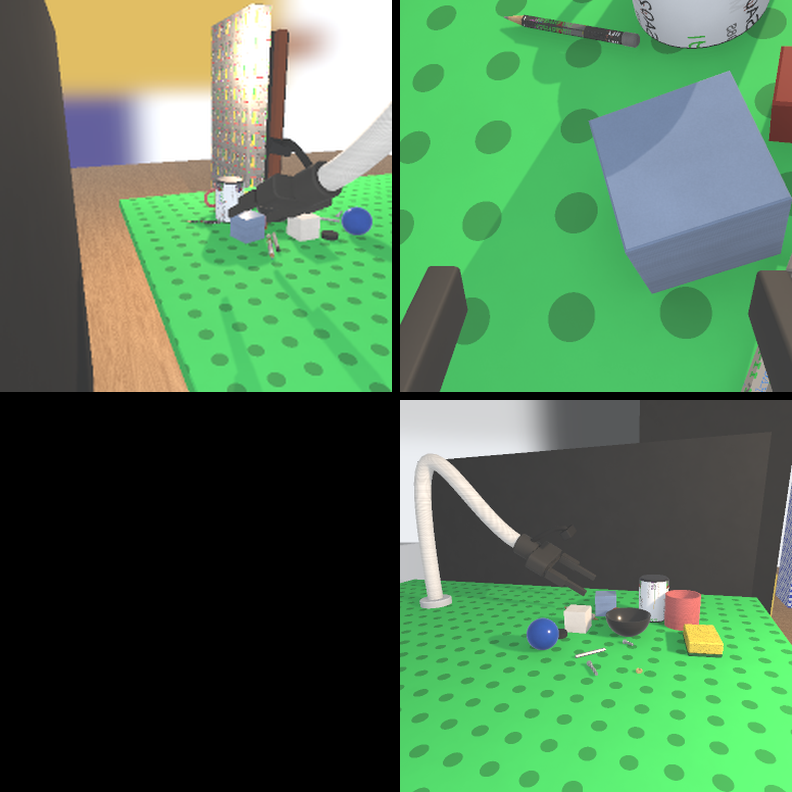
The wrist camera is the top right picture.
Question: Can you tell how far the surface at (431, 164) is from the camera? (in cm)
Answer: 28 centimetres

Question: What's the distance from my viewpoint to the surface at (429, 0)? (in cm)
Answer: 34 centimetres

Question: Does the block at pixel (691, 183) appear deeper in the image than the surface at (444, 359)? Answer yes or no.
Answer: yes

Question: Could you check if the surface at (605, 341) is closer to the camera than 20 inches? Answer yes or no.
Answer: yes

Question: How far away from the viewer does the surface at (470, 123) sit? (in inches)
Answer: 11 inches

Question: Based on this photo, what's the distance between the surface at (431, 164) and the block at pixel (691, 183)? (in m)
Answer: 0.17 metres

